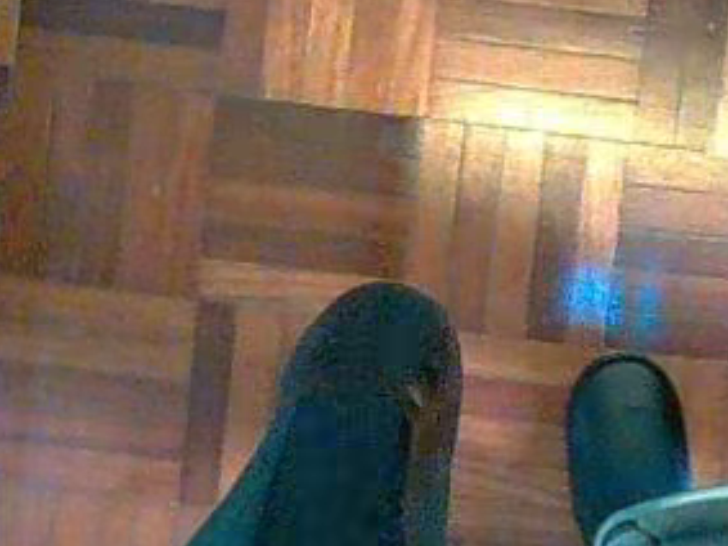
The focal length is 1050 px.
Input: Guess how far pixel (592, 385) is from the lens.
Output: 63 centimetres
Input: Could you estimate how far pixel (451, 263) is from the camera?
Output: 65 centimetres
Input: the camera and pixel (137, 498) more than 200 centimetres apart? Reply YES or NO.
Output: NO
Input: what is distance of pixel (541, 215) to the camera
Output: 65 centimetres
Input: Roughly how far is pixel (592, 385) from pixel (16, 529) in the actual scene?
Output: 37 centimetres
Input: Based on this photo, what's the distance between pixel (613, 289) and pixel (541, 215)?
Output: 6 centimetres
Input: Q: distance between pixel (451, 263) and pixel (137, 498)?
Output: 24 centimetres
